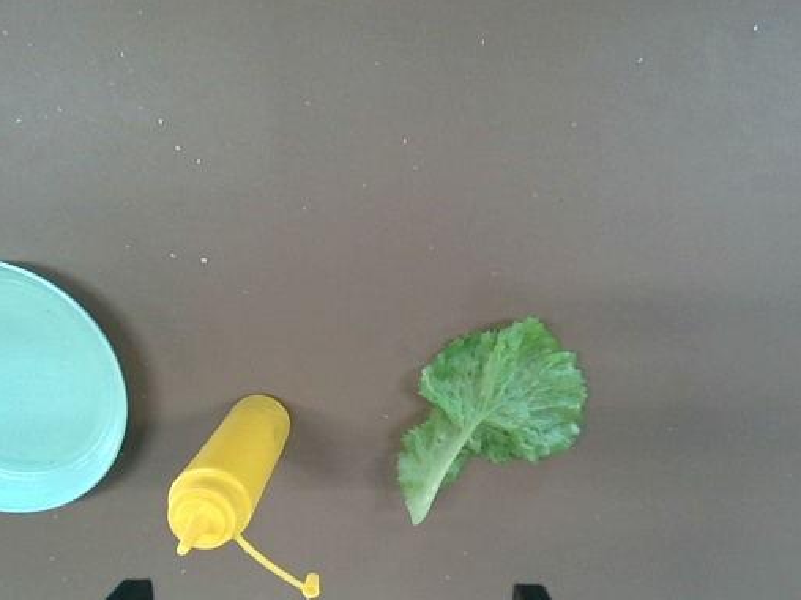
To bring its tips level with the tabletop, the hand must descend 302 mm.
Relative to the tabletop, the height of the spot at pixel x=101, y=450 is 16 mm.
